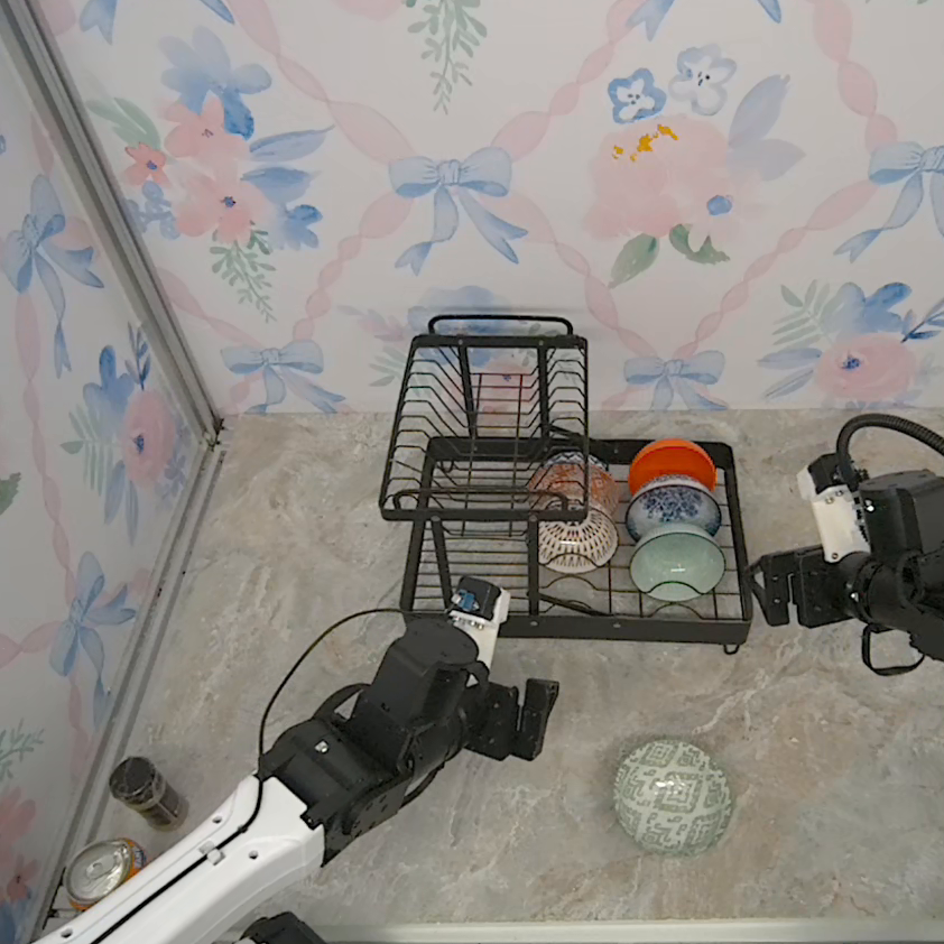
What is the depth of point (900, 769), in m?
0.908
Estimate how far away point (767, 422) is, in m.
1.240
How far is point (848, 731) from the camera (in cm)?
93.2
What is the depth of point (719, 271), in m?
1.081
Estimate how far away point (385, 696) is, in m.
0.593
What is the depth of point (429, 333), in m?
0.973
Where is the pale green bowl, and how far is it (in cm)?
(678, 563), 100.7 cm
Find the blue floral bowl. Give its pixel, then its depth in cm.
(672, 502), 107.3 cm
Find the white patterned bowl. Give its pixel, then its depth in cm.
(584, 545), 105.8 cm
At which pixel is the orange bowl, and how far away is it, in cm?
(665, 459), 107.3 cm
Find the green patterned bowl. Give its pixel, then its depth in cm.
(673, 798), 87.3 cm
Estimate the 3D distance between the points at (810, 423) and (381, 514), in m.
0.697
